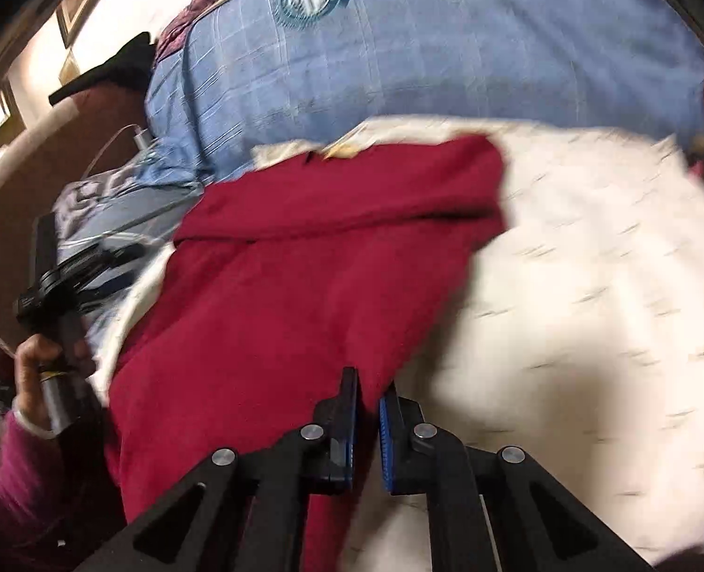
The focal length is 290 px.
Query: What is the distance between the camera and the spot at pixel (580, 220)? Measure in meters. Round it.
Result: 0.16
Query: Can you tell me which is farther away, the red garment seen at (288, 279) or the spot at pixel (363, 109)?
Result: spot at pixel (363, 109)
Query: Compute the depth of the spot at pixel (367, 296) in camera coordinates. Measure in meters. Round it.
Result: 0.15
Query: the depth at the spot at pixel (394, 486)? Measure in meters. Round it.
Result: 0.06
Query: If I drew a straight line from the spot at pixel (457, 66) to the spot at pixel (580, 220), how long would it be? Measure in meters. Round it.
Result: 0.34
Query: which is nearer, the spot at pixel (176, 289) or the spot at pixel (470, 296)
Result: spot at pixel (470, 296)
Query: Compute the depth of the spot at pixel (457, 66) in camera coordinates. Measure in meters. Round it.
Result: 0.33
